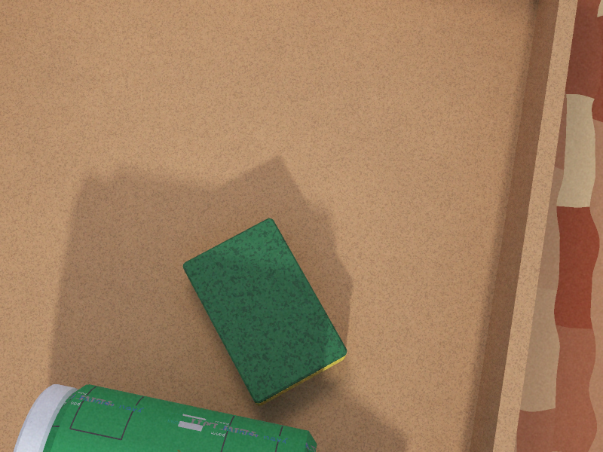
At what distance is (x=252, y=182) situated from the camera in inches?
23.37

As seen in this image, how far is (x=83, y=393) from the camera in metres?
0.491

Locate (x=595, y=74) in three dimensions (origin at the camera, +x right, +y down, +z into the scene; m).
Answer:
(0.198, -0.102, 0.616)

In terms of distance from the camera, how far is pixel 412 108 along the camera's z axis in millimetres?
607

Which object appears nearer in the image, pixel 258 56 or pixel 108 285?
pixel 108 285

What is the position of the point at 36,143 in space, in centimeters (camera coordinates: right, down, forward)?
(-17.4, -5.4, 60.1)

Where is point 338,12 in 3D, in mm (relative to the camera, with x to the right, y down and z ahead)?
(25, -146, 626)

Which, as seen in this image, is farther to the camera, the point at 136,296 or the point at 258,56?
the point at 258,56

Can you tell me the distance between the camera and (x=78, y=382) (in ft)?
1.836

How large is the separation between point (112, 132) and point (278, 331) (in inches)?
6.96

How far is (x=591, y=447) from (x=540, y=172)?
17.1cm

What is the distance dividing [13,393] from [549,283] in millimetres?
339

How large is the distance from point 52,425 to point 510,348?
0.804 feet

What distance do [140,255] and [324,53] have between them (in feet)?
0.599

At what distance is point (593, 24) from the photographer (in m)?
0.626

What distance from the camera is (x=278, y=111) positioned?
1.991 feet

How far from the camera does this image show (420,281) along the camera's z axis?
57.6 centimetres

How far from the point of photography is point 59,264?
58.0 cm

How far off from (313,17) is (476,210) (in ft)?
0.566

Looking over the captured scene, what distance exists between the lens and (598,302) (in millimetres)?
575
